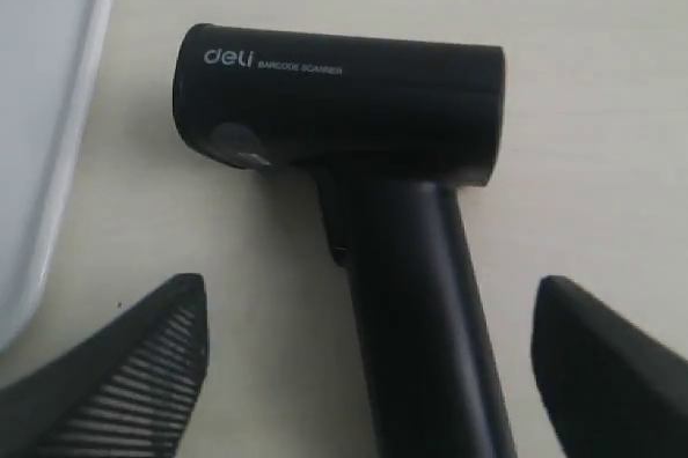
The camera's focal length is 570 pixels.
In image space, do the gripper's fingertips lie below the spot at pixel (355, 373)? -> no
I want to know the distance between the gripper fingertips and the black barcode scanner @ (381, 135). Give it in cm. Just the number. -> 6.1
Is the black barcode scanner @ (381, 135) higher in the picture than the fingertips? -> yes
